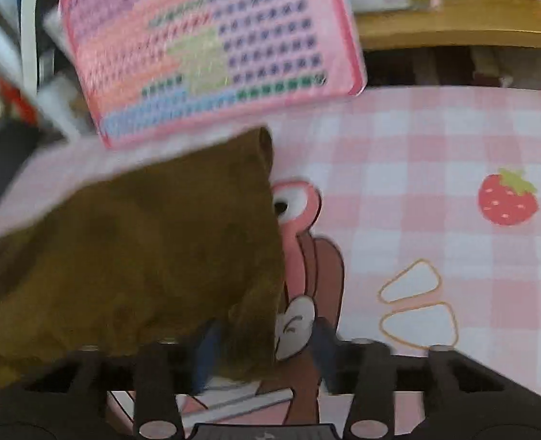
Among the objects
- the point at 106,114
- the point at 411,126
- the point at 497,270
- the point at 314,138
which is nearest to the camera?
the point at 497,270

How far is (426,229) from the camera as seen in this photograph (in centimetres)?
18.4

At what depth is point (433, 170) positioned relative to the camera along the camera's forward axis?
20.5 cm

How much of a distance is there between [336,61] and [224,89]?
0.345ft

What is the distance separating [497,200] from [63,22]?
46.6cm

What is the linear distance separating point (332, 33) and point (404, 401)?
9.89 inches

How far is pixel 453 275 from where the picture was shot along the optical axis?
163 mm

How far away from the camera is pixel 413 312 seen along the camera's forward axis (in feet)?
0.529

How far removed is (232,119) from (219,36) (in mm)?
79

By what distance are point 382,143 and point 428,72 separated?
122mm

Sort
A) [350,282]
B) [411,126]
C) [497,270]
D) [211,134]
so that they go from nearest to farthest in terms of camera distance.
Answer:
1. [497,270]
2. [350,282]
3. [411,126]
4. [211,134]

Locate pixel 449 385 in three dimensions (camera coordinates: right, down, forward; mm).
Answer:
(40, 36, 66)

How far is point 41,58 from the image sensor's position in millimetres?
374

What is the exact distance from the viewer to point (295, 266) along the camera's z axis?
205 millimetres

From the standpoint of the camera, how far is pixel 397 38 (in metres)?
0.249

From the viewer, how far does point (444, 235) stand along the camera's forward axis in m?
0.178

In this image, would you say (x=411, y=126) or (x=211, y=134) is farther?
(x=211, y=134)

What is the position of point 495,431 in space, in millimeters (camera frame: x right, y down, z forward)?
(41, 37, 47)

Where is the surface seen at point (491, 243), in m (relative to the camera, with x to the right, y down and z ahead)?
(0.116, 0.011, 0.163)

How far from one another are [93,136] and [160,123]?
0.190 meters

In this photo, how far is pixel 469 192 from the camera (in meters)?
0.185

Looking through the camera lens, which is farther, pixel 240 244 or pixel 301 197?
pixel 301 197

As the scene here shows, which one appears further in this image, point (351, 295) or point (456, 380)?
point (351, 295)
